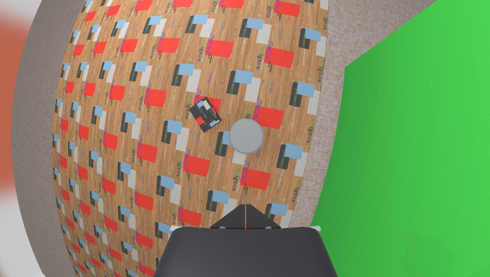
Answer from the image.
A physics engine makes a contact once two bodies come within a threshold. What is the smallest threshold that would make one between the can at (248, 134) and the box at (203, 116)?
3.3 cm.

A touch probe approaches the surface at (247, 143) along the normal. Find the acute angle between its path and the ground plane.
90 degrees.

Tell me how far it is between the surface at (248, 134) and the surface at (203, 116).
12.7 cm.

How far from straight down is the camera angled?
7 degrees.

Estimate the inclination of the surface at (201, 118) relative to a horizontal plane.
0 degrees.

